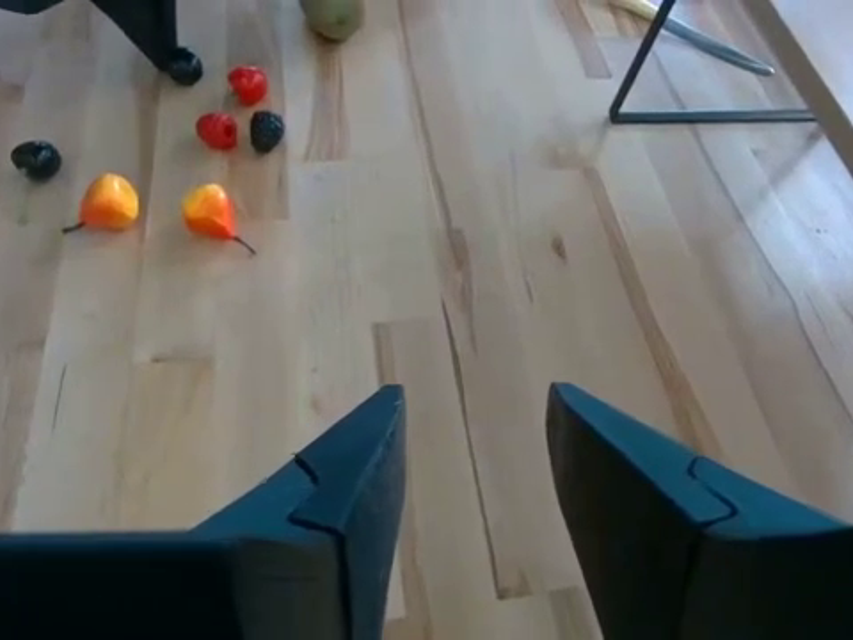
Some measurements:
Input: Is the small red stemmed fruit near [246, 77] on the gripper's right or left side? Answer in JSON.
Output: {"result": "left"}
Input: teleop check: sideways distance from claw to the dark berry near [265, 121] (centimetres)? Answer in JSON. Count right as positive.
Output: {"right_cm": -12.2}
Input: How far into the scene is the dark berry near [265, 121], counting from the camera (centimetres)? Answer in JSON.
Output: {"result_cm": 38.5}
